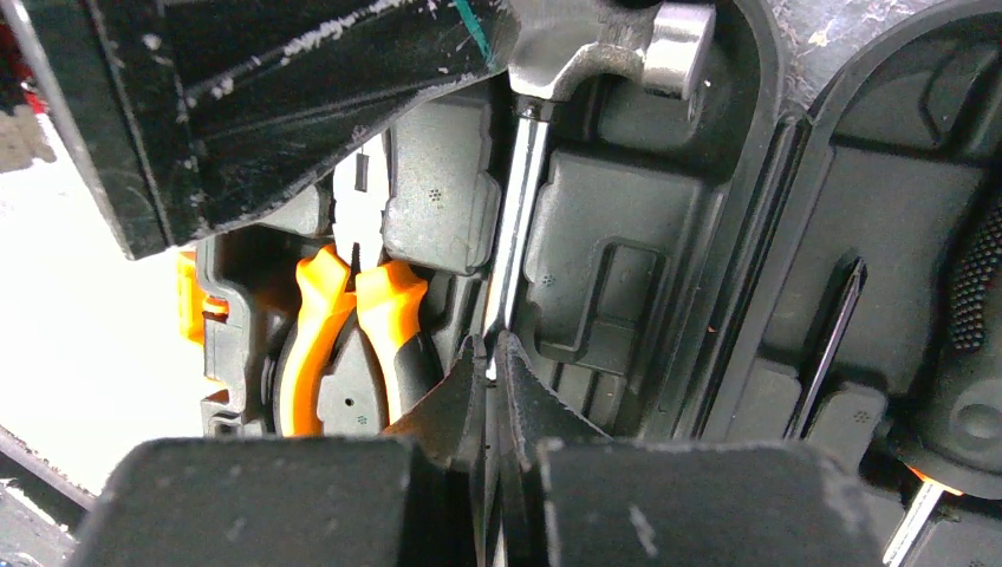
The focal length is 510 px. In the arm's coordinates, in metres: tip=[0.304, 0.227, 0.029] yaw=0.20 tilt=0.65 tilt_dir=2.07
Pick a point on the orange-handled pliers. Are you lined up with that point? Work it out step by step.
Orange-handled pliers: at (388, 294)
Where the gripper would land if lowered vertically: (494, 344)
Offset right in the picture ~ -0.032 m
Offset up in the picture ~ 0.014 m
Picture right, in the arm's axes = (cos(yaw), sin(yaw)) = (cos(0.20), sin(0.20)) = (0.980, 0.199)
Picture up, in the arm's axes = (-sin(yaw), cos(yaw)) = (-0.199, 0.980)
Move = offset right * picture right + offset up * picture up = -0.032 * (0.980, 0.199) + 0.014 * (-0.199, 0.980) = (-0.034, 0.007) m
Goal = tip + move = (0.304, 0.227) + (-0.034, 0.007) = (0.270, 0.234) m
Length of the move = sqrt((-0.034)**2 + 0.007**2) = 0.035 m
Lined up (within 0.02 m)? 0.035 >= 0.02, so no
